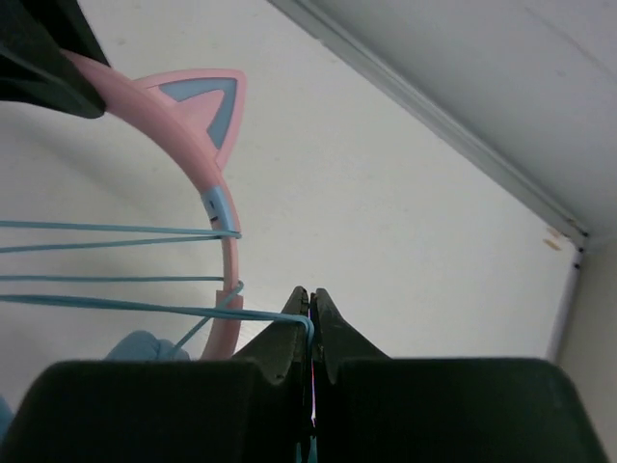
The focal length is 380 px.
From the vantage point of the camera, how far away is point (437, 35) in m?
0.47

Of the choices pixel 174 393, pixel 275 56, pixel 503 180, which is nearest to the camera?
pixel 174 393

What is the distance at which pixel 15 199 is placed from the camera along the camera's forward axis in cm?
33.3

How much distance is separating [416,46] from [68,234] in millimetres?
459

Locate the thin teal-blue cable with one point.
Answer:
(117, 229)

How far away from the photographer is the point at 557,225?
56.7 centimetres

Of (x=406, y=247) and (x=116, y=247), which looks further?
(x=406, y=247)

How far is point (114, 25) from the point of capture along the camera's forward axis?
38.9 centimetres

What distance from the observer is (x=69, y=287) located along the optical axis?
0.34 meters

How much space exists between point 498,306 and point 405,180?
8.03 inches

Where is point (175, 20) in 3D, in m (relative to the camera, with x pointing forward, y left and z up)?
(0.412, 0.144, 0.233)

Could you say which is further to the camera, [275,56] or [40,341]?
[275,56]

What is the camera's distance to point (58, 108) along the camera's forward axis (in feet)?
0.54

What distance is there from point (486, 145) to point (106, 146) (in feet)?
1.62

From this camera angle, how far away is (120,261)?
35.1 cm

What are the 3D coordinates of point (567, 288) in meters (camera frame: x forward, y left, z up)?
(0.542, -0.376, -0.079)

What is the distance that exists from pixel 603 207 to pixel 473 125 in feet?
0.76

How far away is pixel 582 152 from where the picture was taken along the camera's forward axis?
0.50 meters
